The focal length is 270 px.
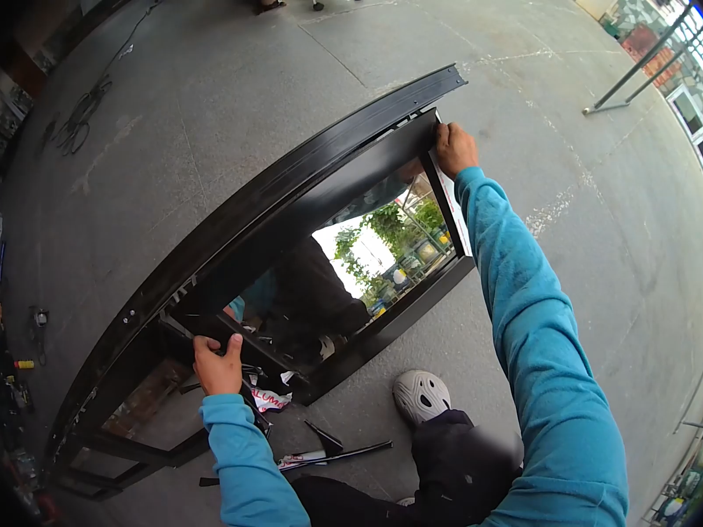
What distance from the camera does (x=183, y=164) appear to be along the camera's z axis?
28.10 inches

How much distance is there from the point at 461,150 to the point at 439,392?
513 mm

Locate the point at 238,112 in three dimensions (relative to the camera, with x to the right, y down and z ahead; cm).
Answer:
(-37.9, -49.7, 74.1)

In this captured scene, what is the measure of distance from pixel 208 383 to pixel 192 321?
0.109 m

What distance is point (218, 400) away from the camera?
30.8 cm

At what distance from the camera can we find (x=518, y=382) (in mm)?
203

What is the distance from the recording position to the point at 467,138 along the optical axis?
373 millimetres

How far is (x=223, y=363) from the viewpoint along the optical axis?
34.8 centimetres

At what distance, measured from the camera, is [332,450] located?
1.848ft

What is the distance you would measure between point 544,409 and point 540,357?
0.049 m

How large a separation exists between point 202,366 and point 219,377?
0.031 meters

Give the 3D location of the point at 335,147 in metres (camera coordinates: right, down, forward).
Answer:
(-0.020, -0.134, 0.295)

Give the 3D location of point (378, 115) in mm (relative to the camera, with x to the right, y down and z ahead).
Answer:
(32, -184, 301)

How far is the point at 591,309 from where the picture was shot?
24.09 inches

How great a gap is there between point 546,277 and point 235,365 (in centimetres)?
42.5

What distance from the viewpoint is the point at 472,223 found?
343mm

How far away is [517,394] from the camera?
0.662 feet
